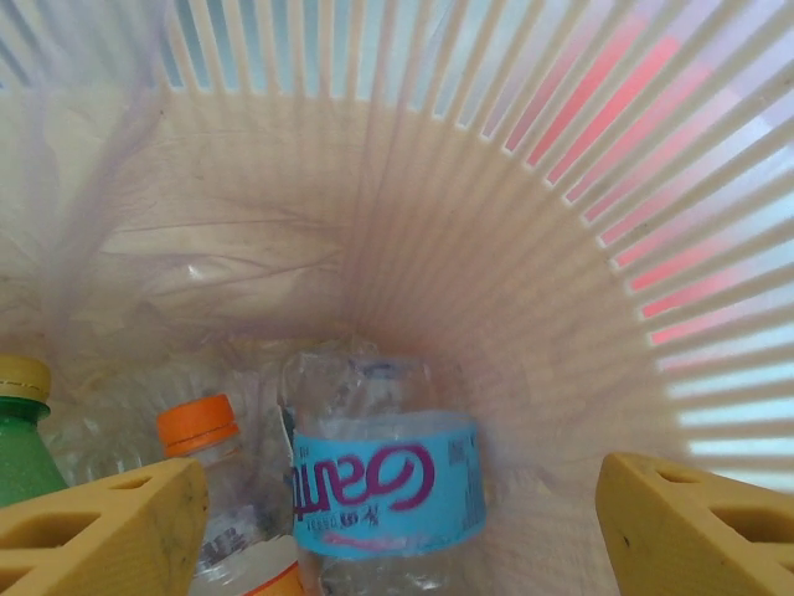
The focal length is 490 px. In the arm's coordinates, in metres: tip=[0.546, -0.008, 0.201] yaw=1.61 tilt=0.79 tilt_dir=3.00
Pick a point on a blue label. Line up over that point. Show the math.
Blue label: at (367, 497)
Going straight down, the gripper lands at: (364, 475)
Gap right in the image: about 0.002 m
Gap up in the image: about -0.007 m
Image right, in the arm's axes = (cos(yaw), sin(yaw)) = (cos(1.61), sin(1.61)) = (-0.039, 0.999)
Image up, in the arm's axes = (-sin(yaw), cos(yaw)) = (-0.999, -0.039)
Move = gap right * image right + gap up * image up = 0.002 * (-0.039, 0.999) + (-0.007) * (-0.999, -0.039) = (0.007, 0.002) m
Target = tip + move = (0.546, -0.008) + (0.007, 0.002) = (0.553, -0.006) m
Distance to move = sqrt(0.007^2 + 0.002^2) = 0.007 m
Lined up before moving (within 0.02 m)? 0.007 < 0.02, so yes
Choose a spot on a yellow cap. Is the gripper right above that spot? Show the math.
Yellow cap: at (22, 375)
Going straight down, the gripper lands at: (364, 475)
Gap right in the image: about -0.125 m
Gap up in the image: about 0.036 m
Image right, in the arm's axes = (cos(yaw), sin(yaw)) = (cos(1.61), sin(1.61)) = (-0.039, 0.999)
Image up, in the arm's axes = (-sin(yaw), cos(yaw)) = (-0.999, -0.039)
Move = gap right * image right + gap up * image up = -0.125 * (-0.039, 0.999) + 0.036 * (-0.999, -0.039) = (-0.031, -0.126) m
Target = tip + move = (0.546, -0.008) + (-0.031, -0.126) = (0.515, -0.134) m
Distance to move = sqrt((-0.031)^2 + (-0.126)^2) = 0.130 m
Lined up (within 0.02 m)? 0.130 >= 0.02, so no
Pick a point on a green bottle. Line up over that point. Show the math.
Green bottle: at (29, 472)
Going straight down, the gripper lands at: (364, 475)
Gap right in the image: about -0.112 m
Gap up in the image: about 0.002 m
Image right, in the arm's axes = (cos(yaw), sin(yaw)) = (cos(1.61), sin(1.61)) = (-0.039, 0.999)
Image up, in the arm's axes = (-sin(yaw), cos(yaw)) = (-0.999, -0.039)
Move = gap right * image right + gap up * image up = -0.112 * (-0.039, 0.999) + 0.002 * (-0.999, -0.039) = (0.002, -0.112) m
Target = tip + move = (0.546, -0.008) + (0.002, -0.112) = (0.548, -0.120) m
Distance to move = sqrt(0.002^2 + (-0.112)^2) = 0.112 m
Lined up before moving (within 0.02 m)? 0.112 >= 0.02, so no
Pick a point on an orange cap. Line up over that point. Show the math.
Orange cap: at (194, 425)
Going straight down, the gripper lands at: (364, 475)
Gap right in the image: about -0.065 m
Gap up in the image: about 0.020 m
Image right, in the arm's axes = (cos(yaw), sin(yaw)) = (cos(1.61), sin(1.61)) = (-0.039, 0.999)
Image up, in the arm's axes = (-sin(yaw), cos(yaw)) = (-0.999, -0.039)
Move = gap right * image right + gap up * image up = -0.065 * (-0.039, 0.999) + 0.020 * (-0.999, -0.039) = (-0.017, -0.066) m
Target = tip + move = (0.546, -0.008) + (-0.017, -0.066) = (0.529, -0.074) m
Distance to move = sqrt((-0.017)^2 + (-0.066)^2) = 0.068 m
Lined up before moving (within 0.02 m)? 0.068 >= 0.02, so no
